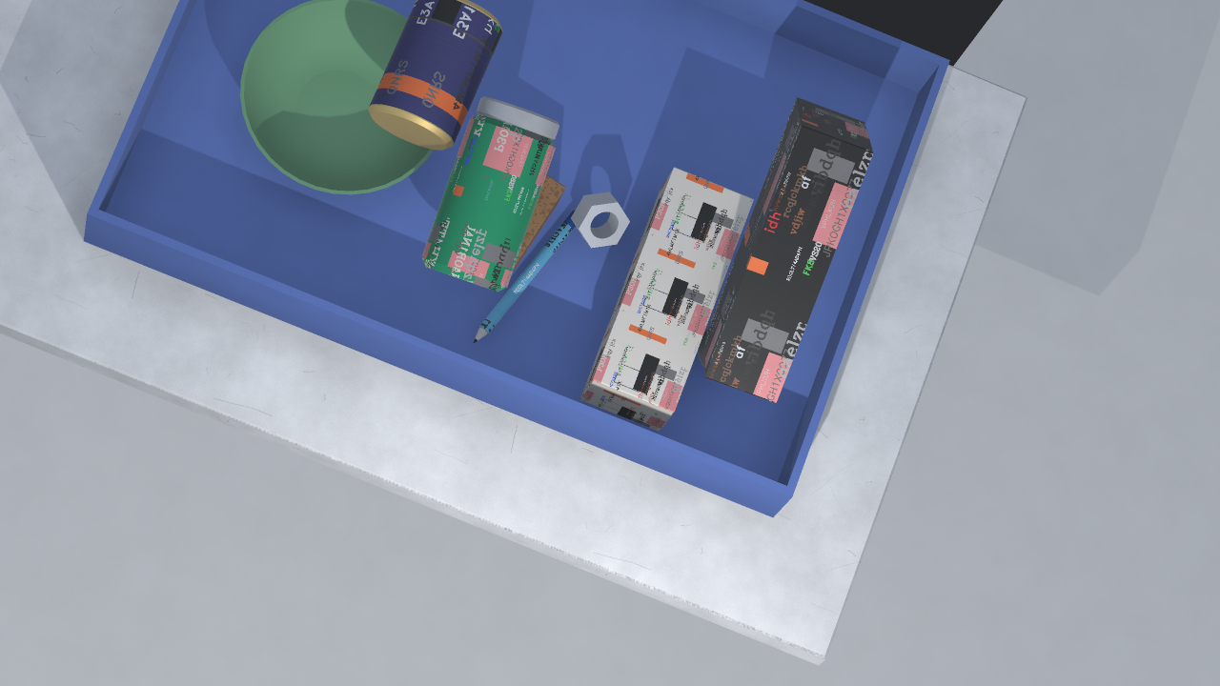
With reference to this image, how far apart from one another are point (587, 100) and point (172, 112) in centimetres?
34.3

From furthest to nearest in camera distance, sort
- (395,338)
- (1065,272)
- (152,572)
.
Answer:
(1065,272), (152,572), (395,338)

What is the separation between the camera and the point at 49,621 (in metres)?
3.92

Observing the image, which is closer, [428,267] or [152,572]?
[428,267]

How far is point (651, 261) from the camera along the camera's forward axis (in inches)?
122.21

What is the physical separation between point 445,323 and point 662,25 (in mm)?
323

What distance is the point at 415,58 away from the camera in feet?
10.05

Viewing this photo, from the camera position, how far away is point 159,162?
3.13 meters

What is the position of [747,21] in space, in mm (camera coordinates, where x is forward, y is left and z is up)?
(3241, -116, 270)

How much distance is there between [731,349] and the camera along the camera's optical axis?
2967mm

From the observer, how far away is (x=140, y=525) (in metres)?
3.97

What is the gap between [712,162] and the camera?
320.5cm

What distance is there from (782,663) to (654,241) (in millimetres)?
1031

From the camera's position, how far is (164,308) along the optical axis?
10.164 feet

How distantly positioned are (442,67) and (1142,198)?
1388 mm

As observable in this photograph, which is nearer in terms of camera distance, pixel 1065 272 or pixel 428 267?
pixel 428 267

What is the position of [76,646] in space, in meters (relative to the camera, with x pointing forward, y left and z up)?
(3.923, 0.542, -0.309)
